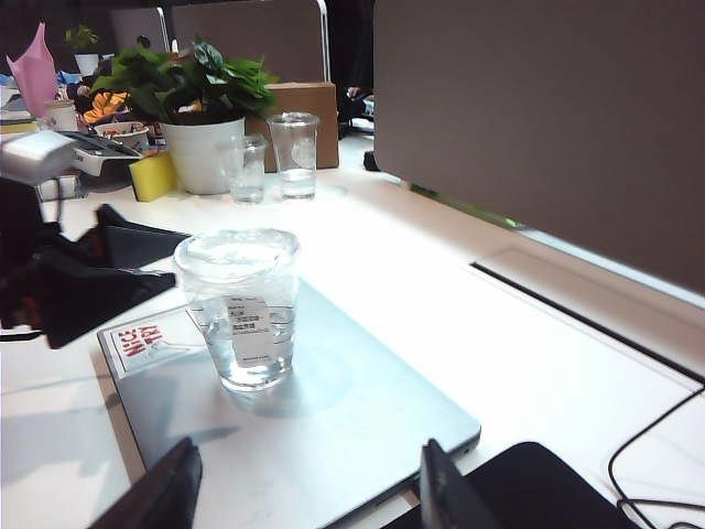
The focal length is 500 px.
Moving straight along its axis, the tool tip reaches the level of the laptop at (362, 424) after 20.5 cm.
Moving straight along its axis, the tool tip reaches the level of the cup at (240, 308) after 24.2 cm.
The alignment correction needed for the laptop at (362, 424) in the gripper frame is 0.8 cm right and 23.0 cm down.
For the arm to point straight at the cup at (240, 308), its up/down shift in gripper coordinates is 14.6 cm down.
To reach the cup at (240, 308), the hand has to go left.
